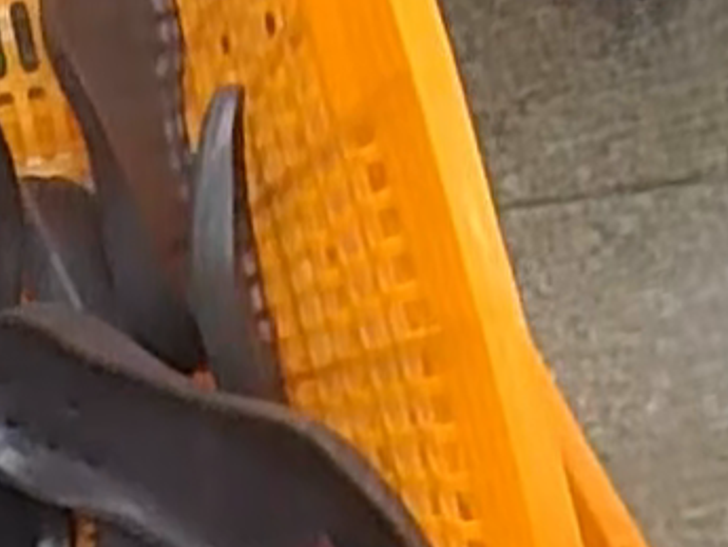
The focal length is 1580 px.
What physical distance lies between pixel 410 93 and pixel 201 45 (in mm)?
328

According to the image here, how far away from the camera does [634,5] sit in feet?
5.309

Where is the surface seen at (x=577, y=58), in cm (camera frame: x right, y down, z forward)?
(21.0, -21.3, 158.2)

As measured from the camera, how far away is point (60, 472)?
2.624 feet

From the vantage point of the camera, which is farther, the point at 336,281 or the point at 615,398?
the point at 615,398

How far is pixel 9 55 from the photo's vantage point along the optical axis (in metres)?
0.955

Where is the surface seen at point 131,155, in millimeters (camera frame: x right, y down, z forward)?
(-137, -69, 924)

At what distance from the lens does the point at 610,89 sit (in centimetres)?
154.8

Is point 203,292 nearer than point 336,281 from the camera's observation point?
No

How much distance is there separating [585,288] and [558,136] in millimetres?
180

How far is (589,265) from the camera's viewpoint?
4.637 ft

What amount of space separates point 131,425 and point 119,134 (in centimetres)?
22.3

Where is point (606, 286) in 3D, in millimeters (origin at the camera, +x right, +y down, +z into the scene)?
(207, 9, 1397)

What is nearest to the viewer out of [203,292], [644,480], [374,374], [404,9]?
[404,9]

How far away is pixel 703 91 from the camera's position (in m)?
1.554

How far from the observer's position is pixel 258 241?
0.871m

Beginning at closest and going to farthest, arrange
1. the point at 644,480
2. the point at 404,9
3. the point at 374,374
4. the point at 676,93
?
the point at 404,9 < the point at 374,374 < the point at 644,480 < the point at 676,93

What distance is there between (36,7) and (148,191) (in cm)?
14.1

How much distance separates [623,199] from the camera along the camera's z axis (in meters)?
1.459

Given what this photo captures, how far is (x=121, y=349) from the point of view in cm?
77.6

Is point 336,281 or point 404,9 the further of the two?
point 336,281

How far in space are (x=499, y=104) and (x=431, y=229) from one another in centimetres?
92.4

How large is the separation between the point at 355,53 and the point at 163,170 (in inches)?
11.71
